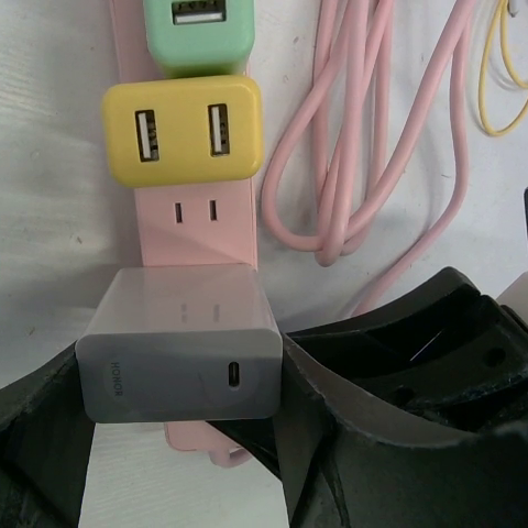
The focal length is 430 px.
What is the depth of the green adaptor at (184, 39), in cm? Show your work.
True size ≈ 3.0 cm
Edges: (146, 39), (254, 39)
Apparent size = 254 - 146 = 108 px
Distance from the camera = focal length * true size / apparent size = 430 * 3.0 / 108 = 11.9 cm
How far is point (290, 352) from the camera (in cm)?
11.9
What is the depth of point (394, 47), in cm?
24.0
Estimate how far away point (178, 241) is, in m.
0.160
